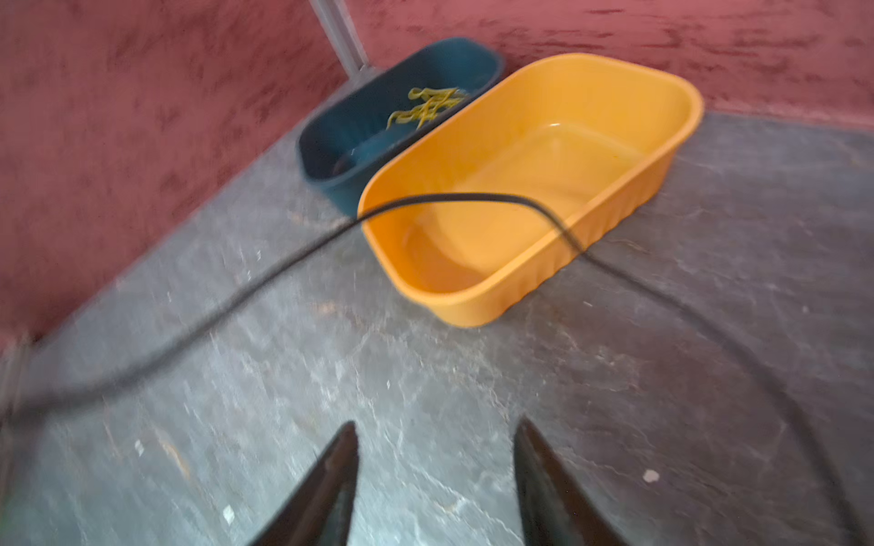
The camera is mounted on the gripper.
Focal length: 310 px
> Can you tell me how I should move the hand, sideways, vertically and forward or back, to get to the dark blue tray at (347, 144) in centimetres? Digits only. Positive means left and up and forward.
(+11.3, +3.4, +39.6)
> Is the orange tray at (571, 137) on the gripper's right or left side?
right
> What is the depth value of the orange tray at (571, 137) in centimetres? Digits only.
30.5
